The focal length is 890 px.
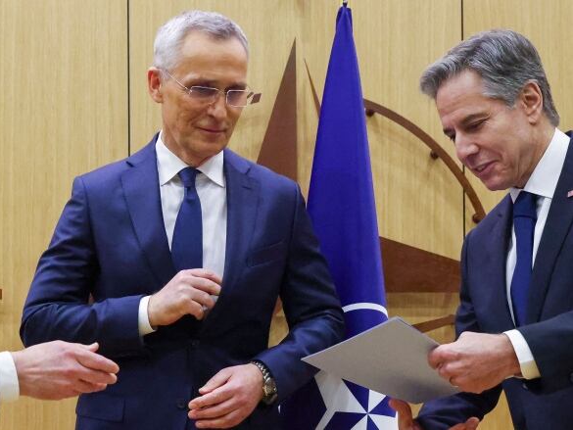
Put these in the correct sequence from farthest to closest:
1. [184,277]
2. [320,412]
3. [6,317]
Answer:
[6,317]
[320,412]
[184,277]

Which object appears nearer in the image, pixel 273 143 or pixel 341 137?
pixel 341 137

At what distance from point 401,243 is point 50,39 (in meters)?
1.77

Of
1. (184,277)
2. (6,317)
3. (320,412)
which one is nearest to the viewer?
(184,277)

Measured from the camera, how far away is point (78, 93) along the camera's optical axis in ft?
12.5

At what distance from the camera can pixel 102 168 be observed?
8.10 feet

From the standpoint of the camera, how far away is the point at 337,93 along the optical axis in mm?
3070

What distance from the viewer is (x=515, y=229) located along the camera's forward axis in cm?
226

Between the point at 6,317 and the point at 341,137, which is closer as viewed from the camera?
the point at 341,137

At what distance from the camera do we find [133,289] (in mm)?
2272

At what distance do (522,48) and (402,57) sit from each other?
172 cm

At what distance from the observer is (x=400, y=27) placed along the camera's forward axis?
4.05m

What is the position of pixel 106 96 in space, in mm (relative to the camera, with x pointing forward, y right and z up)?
(3826, -774, 509)

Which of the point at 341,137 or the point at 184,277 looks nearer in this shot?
the point at 184,277

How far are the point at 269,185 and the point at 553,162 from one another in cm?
76

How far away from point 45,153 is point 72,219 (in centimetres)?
157

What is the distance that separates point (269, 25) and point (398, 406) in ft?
6.92

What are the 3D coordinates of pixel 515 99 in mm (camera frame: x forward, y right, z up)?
(2312, 599, 302)

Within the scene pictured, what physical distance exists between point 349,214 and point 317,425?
0.67 m

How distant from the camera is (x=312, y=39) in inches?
157

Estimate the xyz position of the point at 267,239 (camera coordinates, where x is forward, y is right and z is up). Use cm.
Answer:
(236, -5, -7)

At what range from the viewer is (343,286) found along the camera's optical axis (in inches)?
110

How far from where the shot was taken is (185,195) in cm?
237
